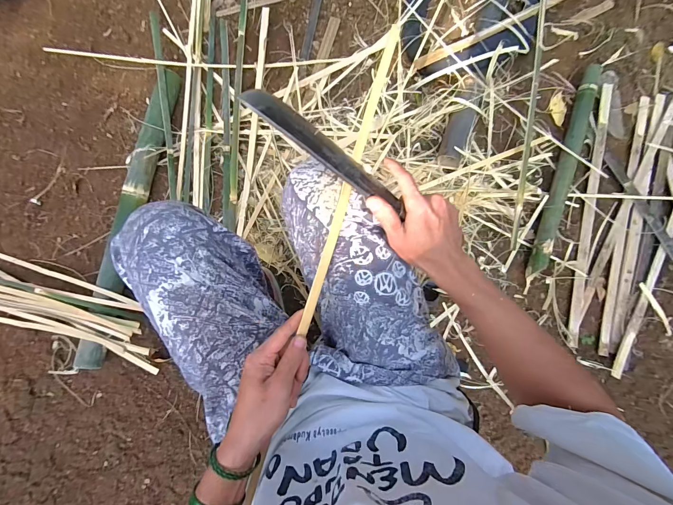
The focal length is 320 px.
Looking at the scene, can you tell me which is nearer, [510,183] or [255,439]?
[255,439]

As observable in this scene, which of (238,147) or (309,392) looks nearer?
(309,392)

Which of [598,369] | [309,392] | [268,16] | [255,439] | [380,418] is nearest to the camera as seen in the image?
[255,439]

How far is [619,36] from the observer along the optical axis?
93.4 cm

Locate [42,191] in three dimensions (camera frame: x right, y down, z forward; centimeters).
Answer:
(-77.2, -16.0, 85.1)

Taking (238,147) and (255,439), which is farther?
(238,147)

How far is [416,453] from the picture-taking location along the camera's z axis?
31.7cm

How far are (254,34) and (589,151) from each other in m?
0.95

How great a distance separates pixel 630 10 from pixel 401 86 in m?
0.75

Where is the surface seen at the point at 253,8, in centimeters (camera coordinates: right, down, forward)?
(-22.7, -66.9, 88.6)

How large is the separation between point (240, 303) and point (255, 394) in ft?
0.39

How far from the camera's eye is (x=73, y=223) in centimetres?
82.7

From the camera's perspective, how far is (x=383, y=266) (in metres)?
0.41

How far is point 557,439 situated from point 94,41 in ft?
4.33

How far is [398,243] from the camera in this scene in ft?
1.29

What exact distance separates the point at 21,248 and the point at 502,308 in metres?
1.09

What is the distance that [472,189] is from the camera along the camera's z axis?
0.84 metres

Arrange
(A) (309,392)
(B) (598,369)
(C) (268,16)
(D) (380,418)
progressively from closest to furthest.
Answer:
1. (D) (380,418)
2. (A) (309,392)
3. (B) (598,369)
4. (C) (268,16)

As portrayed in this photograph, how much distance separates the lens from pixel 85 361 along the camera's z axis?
0.73 m

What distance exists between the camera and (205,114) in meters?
0.86

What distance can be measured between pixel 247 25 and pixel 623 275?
3.833 feet

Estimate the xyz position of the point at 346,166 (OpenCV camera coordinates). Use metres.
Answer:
(0.012, -0.098, 0.370)

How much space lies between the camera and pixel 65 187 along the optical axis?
0.85 m
